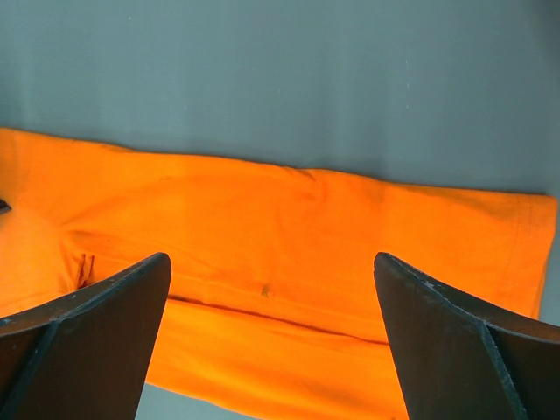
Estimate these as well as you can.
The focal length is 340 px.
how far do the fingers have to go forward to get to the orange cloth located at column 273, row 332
About 2.8 centimetres along the axis.
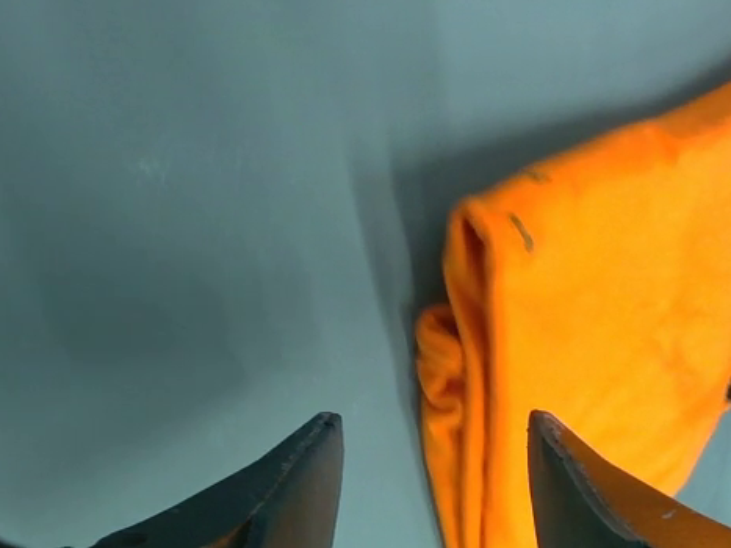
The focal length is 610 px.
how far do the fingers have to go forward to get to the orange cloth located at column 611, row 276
About 6.8 centimetres along the axis.
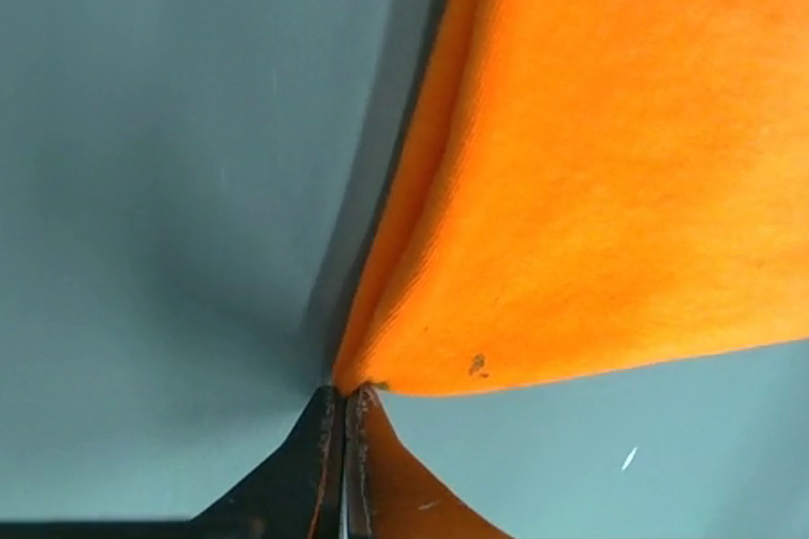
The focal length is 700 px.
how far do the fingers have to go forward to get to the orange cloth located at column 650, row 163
About 3.5 centimetres along the axis.
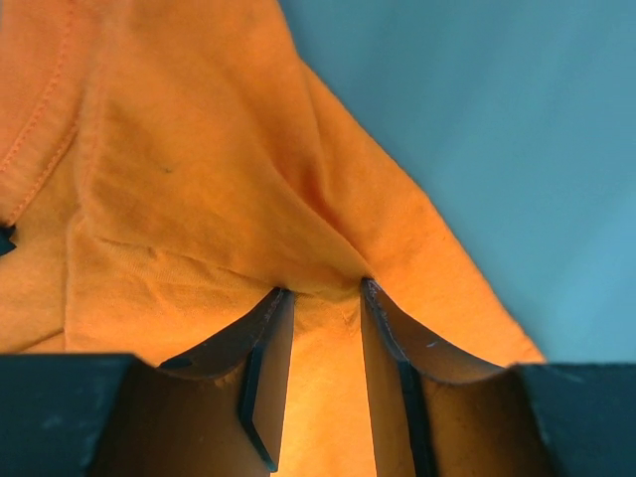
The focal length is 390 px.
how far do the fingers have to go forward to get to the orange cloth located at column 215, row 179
About 1.1 centimetres along the axis.
